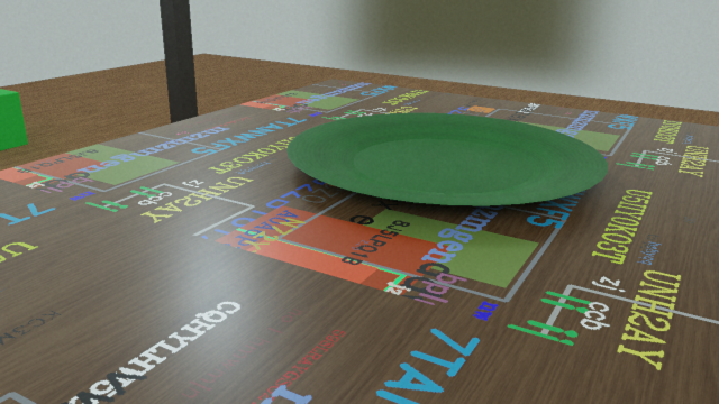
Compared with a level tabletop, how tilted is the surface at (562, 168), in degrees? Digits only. 11
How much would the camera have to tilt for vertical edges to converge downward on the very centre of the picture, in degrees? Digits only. 69
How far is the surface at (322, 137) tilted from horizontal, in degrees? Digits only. 10
